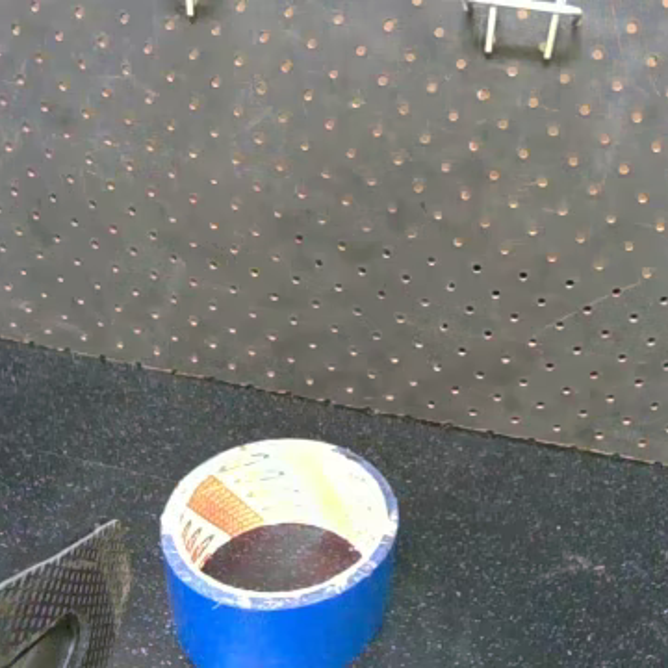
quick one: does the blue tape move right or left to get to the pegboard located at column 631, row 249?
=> right
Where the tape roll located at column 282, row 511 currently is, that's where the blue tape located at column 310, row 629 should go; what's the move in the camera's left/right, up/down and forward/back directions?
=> left: 0.025 meters, up: 0.020 meters, forward: 0.074 meters
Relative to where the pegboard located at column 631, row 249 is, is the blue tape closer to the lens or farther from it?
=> closer
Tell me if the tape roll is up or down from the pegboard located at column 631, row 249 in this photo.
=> down
